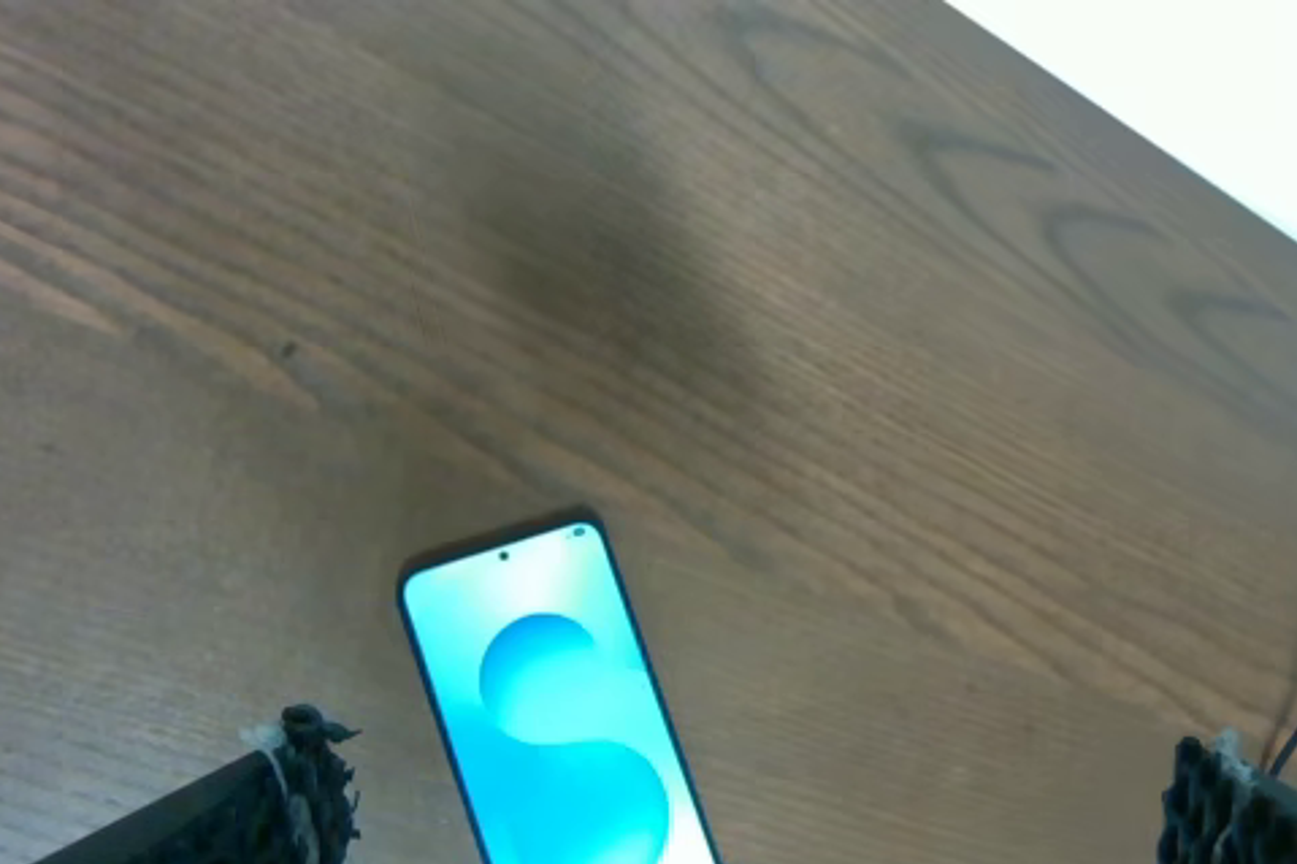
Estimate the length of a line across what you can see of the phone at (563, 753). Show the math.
Real size ~ 7.3 cm
Opposite edges: (461, 788), (668, 718)
Apparent size = sqrt((668 - 461)**2 + (788 - 718)**2) = 219 px
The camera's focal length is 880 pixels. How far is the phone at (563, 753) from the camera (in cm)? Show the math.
Depth = focal length * real size / apparent size = 880 * 7.3 / 219 = 29.3 cm
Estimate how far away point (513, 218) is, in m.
0.35
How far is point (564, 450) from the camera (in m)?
0.34
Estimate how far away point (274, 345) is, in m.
0.30
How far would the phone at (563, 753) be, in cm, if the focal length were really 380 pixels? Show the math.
Depth = focal length * real size / apparent size = 380 * 7.3 / 219 = 12.7 cm
